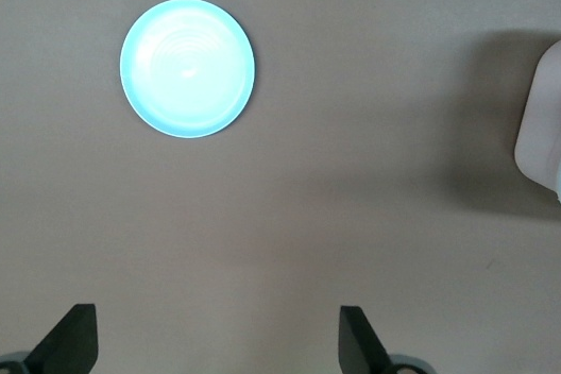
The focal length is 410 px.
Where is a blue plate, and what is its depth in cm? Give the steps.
Location: (187, 60)
Opposite edges: (120, 68), (254, 68)
Apparent size = 254 − 120 = 134 px
Actual size ≈ 18.3 cm
Distance from the camera = focal length × actual size ÷ apparent size = 410 × 18.3 ÷ 134 = 56.0 cm
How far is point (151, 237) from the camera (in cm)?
64.2
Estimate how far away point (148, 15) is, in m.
0.546
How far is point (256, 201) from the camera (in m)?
0.618
